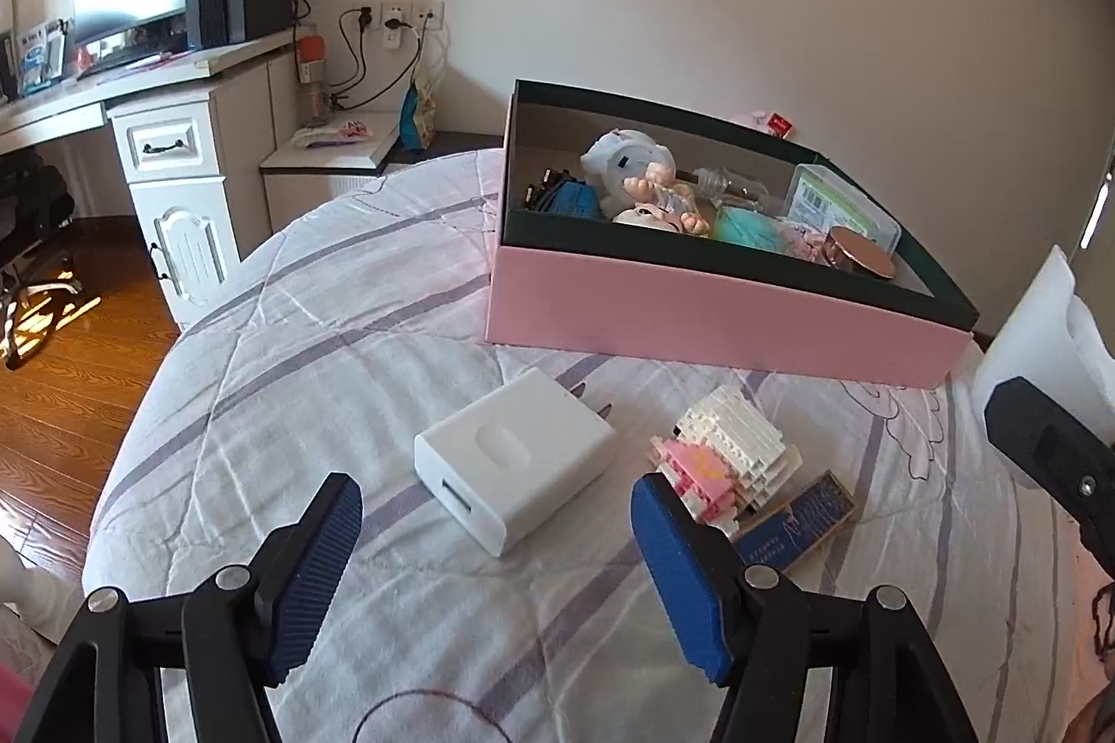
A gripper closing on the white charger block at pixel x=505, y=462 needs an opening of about 5.3 centimeters.
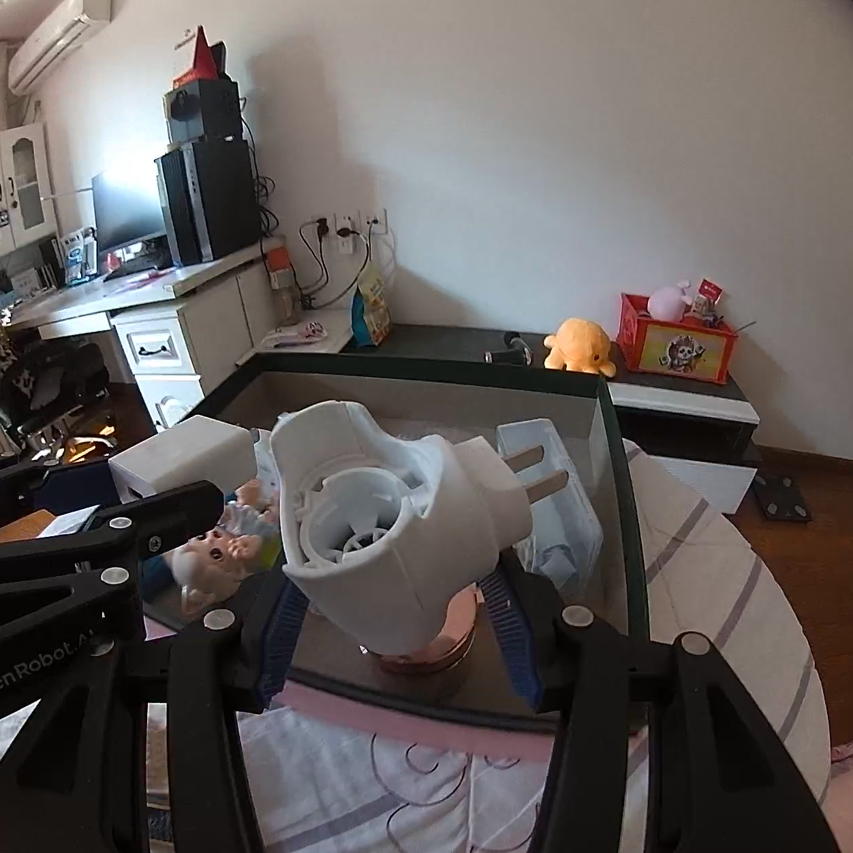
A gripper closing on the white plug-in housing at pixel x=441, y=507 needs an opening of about 5.8 centimeters.
